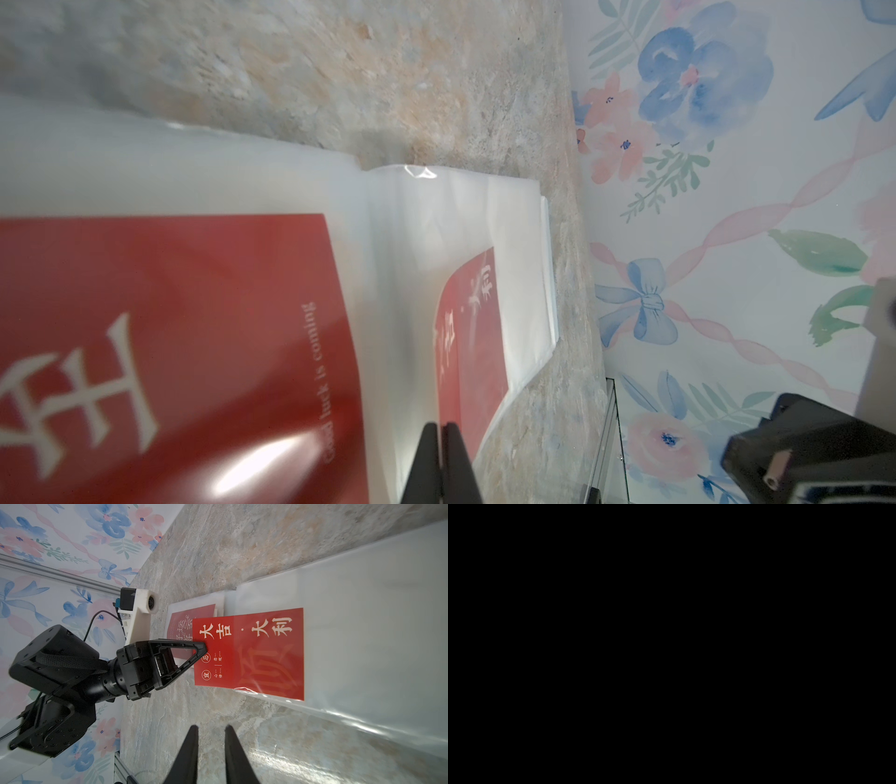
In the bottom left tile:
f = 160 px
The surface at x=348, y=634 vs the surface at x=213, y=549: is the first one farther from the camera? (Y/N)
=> N
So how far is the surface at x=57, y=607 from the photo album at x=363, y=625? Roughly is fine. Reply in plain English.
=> Best guess: 97 centimetres.
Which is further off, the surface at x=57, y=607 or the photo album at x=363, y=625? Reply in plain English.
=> Farther: the surface at x=57, y=607
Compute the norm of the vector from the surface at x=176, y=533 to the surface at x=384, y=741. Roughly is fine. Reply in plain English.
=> Close to 54 centimetres.
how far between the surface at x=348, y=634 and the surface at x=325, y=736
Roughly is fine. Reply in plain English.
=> That's roughly 10 centimetres.
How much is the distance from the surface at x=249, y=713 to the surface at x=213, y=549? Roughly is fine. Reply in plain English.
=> Roughly 29 centimetres in a straight line.
